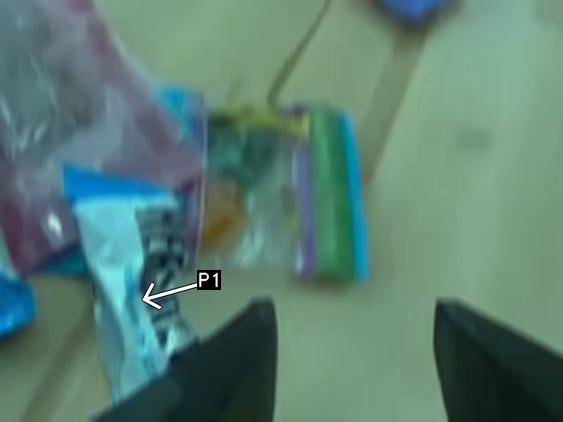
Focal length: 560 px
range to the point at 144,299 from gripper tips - 2.1 inches.
